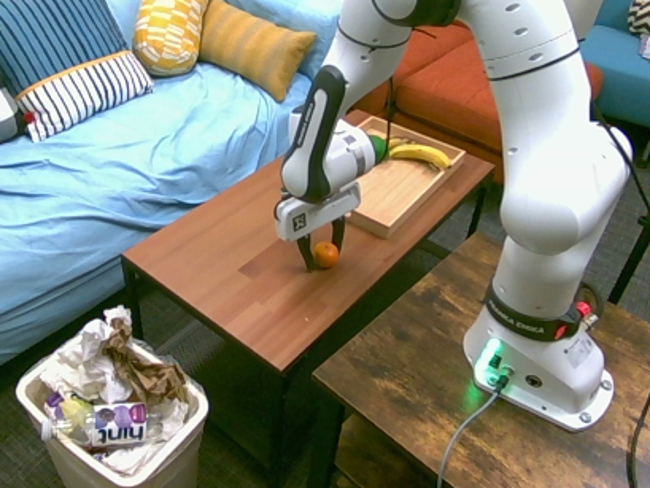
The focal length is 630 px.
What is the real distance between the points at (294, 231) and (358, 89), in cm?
35.9
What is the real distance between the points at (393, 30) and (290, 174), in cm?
29.7
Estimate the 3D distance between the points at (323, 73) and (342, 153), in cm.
16.3
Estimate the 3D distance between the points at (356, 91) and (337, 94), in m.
0.030
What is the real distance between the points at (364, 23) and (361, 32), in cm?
1.6
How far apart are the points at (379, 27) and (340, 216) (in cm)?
48.1
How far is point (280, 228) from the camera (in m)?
1.222
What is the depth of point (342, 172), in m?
1.073
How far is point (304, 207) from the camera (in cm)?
122.0
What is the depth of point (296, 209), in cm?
121.1
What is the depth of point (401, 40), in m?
0.934
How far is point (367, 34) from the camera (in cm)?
92.8
